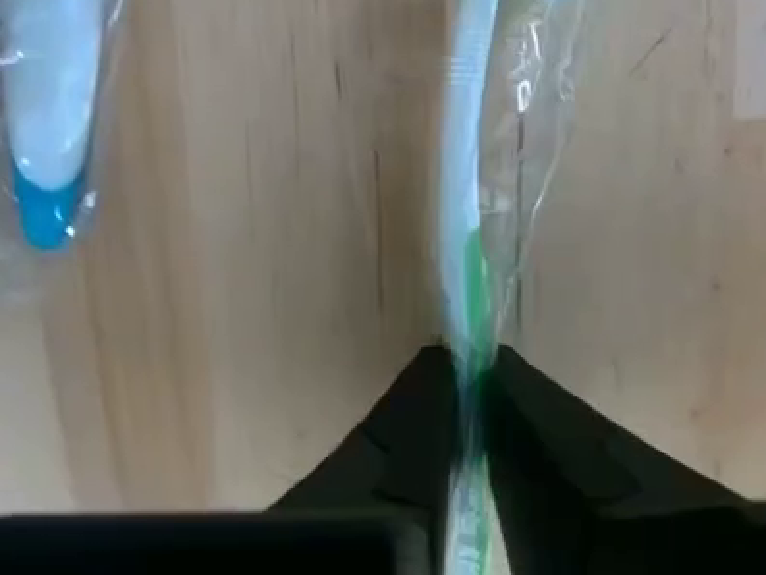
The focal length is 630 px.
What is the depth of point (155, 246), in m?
0.098
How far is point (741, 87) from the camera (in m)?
0.091
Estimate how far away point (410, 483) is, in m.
0.062
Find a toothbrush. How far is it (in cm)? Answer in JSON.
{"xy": [49, 8], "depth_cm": 8.4}
